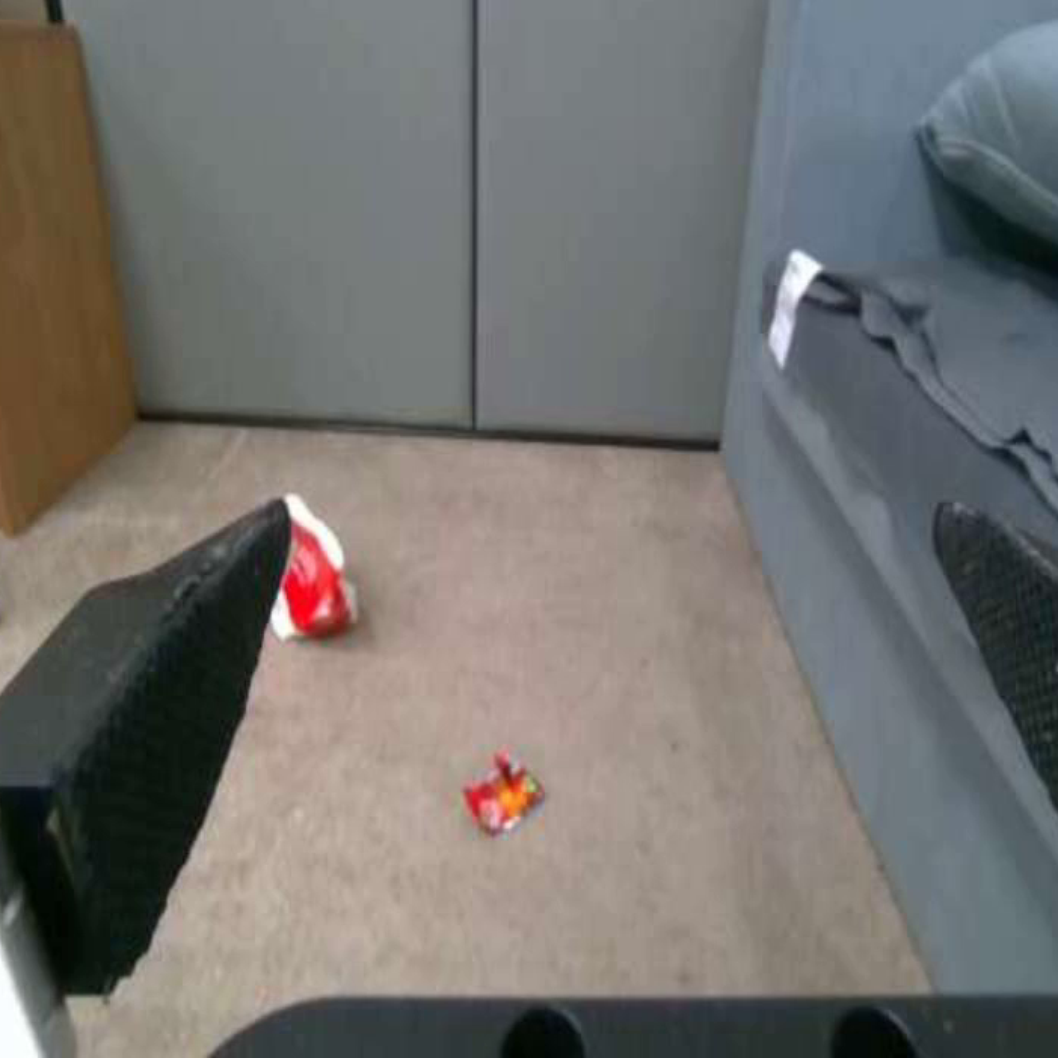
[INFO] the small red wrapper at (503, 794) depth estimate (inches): 26
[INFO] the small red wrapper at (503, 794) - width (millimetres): 62
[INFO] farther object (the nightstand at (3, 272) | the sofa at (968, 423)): nightstand
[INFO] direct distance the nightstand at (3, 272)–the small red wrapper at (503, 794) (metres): 0.79
